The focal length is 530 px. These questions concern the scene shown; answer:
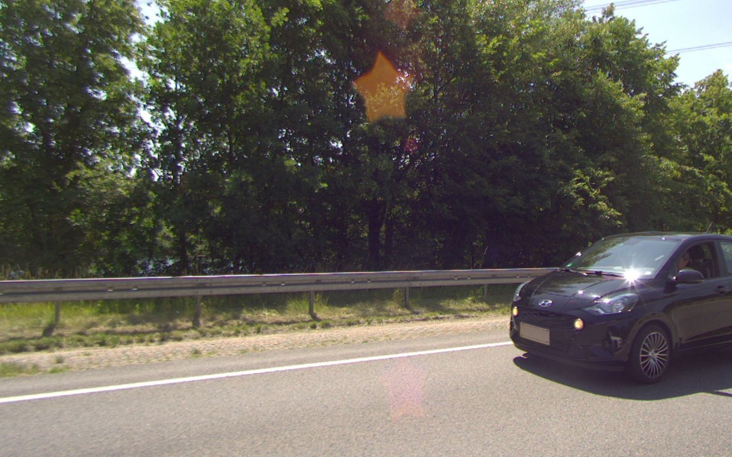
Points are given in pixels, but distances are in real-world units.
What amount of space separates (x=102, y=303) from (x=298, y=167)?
4822mm

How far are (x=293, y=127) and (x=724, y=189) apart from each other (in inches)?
794

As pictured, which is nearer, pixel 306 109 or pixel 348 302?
pixel 348 302

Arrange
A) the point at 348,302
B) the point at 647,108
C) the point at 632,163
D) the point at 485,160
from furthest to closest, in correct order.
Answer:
1. the point at 647,108
2. the point at 632,163
3. the point at 485,160
4. the point at 348,302

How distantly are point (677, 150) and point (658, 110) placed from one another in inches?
80.1

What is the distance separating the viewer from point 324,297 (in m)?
12.1

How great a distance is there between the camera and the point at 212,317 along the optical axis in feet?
29.5

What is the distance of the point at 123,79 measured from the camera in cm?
1321

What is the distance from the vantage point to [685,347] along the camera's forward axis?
5383 mm

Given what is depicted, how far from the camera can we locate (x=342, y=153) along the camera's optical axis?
18.0m

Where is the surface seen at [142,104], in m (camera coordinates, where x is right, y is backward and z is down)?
(-6.23, -15.51, -3.35)

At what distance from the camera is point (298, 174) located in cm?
1280

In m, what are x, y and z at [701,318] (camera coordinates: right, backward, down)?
(3.61, -5.41, 0.94)

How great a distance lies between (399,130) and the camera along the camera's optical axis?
1819cm

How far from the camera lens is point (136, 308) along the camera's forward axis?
33.2 feet

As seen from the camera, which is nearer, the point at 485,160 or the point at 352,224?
the point at 485,160

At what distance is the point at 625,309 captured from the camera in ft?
18.6

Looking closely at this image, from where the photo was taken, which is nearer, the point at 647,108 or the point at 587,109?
the point at 587,109

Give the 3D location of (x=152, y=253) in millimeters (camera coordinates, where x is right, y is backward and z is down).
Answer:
(-4181, -10904, 470)

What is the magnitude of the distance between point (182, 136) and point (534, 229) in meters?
10.7

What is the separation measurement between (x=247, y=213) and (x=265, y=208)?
2.23 metres

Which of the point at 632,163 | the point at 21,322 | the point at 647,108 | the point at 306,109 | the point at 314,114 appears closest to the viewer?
the point at 21,322

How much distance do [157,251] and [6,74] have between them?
666 cm
